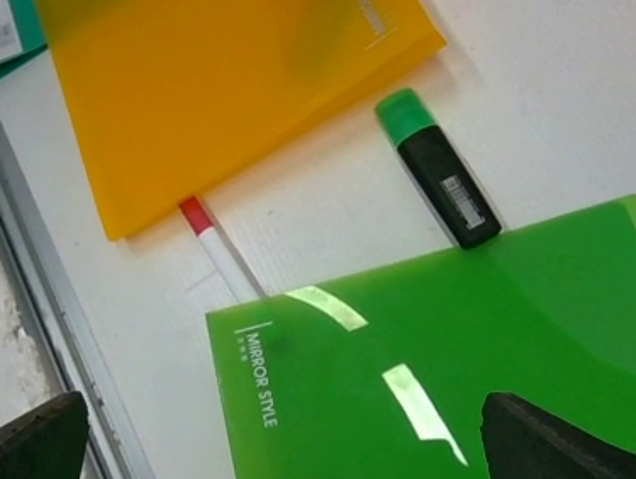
the point at (460, 326)/the point at (168, 289) farther from lens = the point at (168, 289)
the red-tipped pen near (219, 250) depth estimate = 16.2 inches
distance between the red-tipped pen near (219, 250) and the green highlighter near (440, 175) = 5.5 inches
the point at (204, 418) distance from lens = 15.3 inches
distance the point at (496, 31) to the point at (204, 418) = 11.2 inches
lens-to-green highlighter near (440, 175) distance = 14.7 inches
estimated depth of the point at (385, 303) = 14.5 inches
